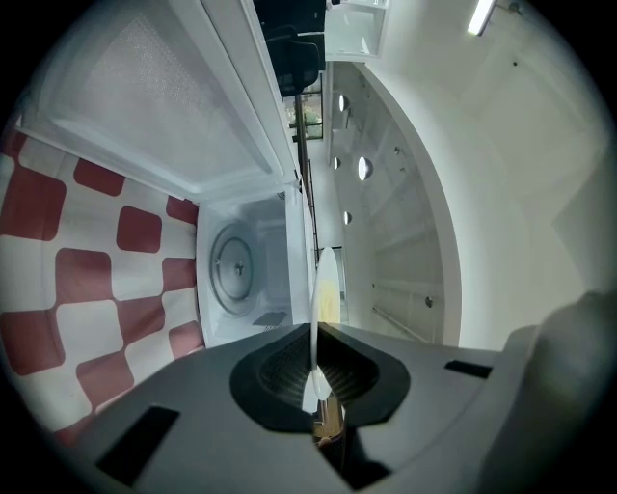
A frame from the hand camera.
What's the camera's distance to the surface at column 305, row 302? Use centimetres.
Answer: 22.9
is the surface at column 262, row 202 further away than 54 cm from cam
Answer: No
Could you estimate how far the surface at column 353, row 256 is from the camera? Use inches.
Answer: 227.0
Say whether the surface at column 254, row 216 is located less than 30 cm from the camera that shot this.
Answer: No
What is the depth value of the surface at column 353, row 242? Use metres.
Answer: 5.788
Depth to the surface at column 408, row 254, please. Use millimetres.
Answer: 3456
